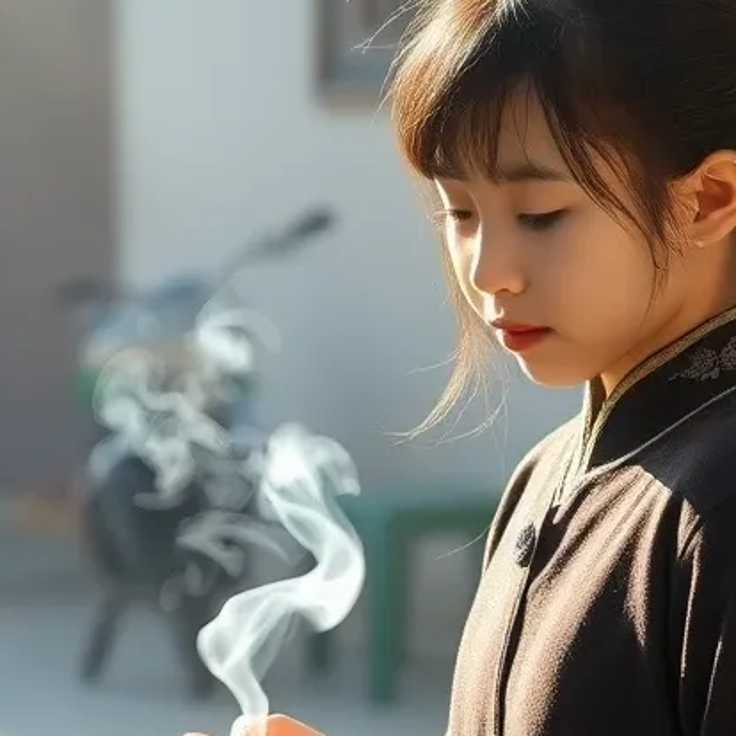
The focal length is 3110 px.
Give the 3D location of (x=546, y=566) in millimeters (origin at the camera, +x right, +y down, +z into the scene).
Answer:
(111, 123, 1939)

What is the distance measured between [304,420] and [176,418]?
41.5 inches

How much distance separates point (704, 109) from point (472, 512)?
538 centimetres

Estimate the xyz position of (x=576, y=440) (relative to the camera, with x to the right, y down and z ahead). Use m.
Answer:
(0.14, 0.05, 2.04)

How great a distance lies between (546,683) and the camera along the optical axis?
72.6 inches

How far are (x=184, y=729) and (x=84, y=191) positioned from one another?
10.2 feet

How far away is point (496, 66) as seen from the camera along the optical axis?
6.01 ft

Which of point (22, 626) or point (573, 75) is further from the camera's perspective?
point (22, 626)

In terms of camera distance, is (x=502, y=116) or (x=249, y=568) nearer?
(x=502, y=116)

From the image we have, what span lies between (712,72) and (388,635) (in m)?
5.35

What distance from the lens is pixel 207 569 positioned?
295 inches

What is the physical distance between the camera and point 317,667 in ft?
25.2

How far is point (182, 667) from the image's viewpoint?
24.8 feet

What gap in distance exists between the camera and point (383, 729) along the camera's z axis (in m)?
6.86

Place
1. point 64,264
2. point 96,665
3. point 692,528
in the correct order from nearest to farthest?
point 692,528, point 96,665, point 64,264

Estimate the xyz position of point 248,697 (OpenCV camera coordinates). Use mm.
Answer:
(-75, 207, 1964)

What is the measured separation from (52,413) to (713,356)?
806 cm

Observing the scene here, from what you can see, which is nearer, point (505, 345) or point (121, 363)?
point (505, 345)

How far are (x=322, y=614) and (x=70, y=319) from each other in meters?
7.82

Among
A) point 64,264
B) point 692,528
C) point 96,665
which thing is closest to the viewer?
point 692,528

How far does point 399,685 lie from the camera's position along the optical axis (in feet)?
24.8

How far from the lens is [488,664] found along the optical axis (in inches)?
77.4

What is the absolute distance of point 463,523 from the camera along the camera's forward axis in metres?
7.28
